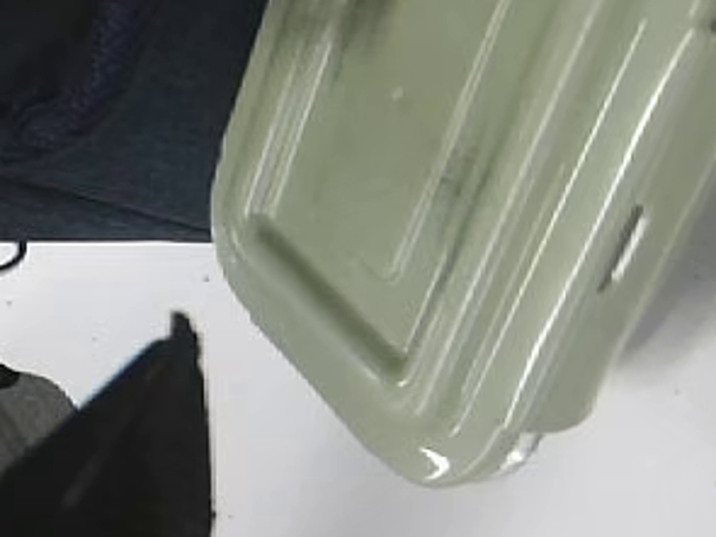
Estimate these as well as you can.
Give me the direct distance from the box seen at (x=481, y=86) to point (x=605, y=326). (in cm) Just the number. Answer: 5.0
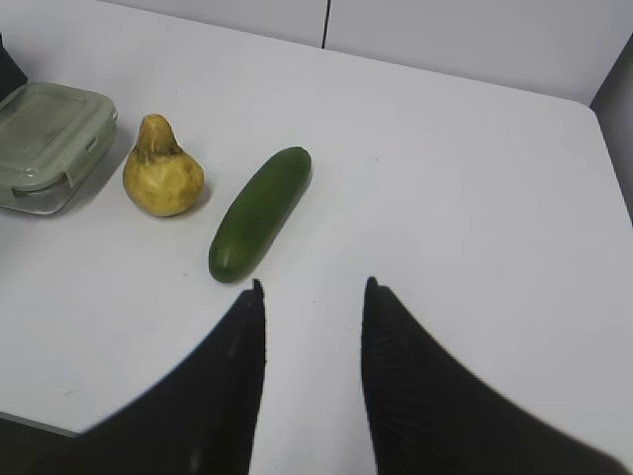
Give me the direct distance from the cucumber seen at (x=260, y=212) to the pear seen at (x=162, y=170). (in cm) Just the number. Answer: 9.2
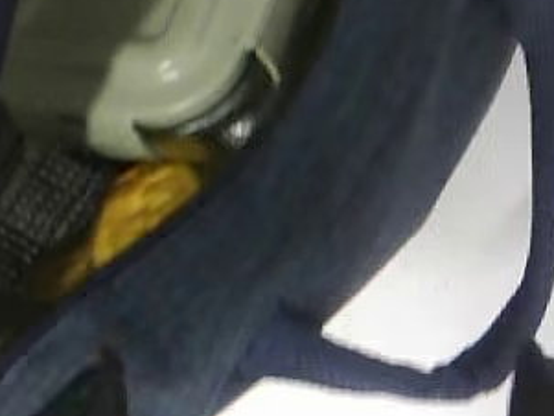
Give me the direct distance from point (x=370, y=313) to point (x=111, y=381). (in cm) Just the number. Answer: 26.9
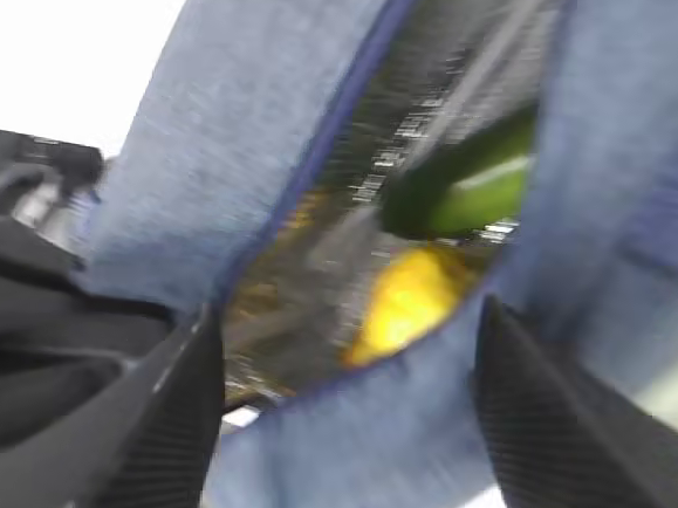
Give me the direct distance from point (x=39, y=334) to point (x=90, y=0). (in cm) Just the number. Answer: 48.7
